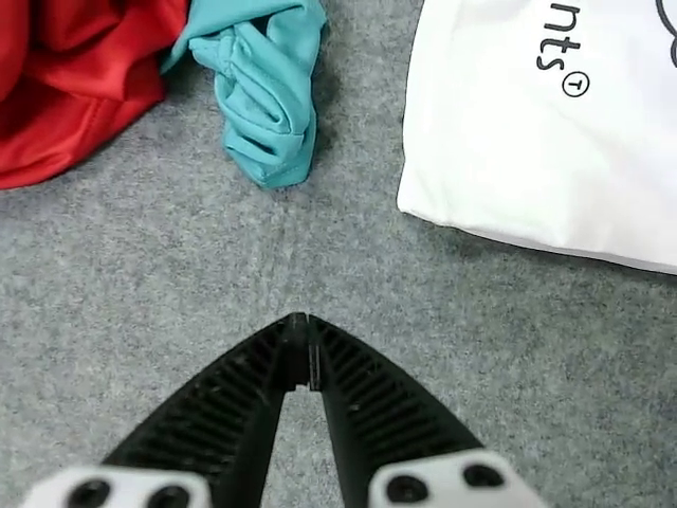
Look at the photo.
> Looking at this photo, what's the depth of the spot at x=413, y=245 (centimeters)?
23.4 cm
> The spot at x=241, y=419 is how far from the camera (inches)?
3.6 in
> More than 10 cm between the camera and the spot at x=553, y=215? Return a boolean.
true
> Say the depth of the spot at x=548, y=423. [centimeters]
22.5 cm
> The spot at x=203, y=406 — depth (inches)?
3.7 in
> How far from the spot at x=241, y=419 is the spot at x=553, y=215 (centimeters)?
17.2 cm
